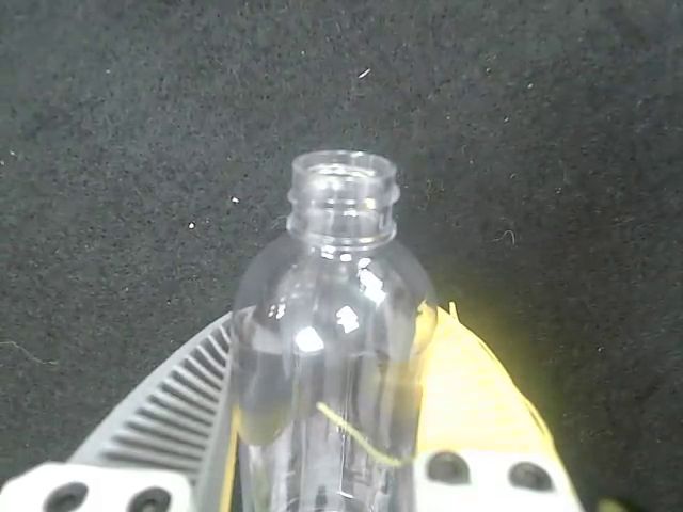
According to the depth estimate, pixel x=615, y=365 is 0.15 m from the camera.
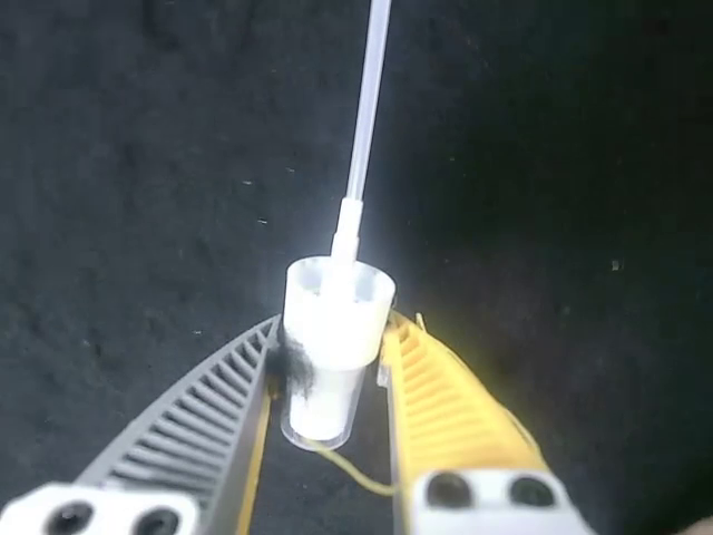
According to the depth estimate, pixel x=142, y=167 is 0.18 m from the camera.
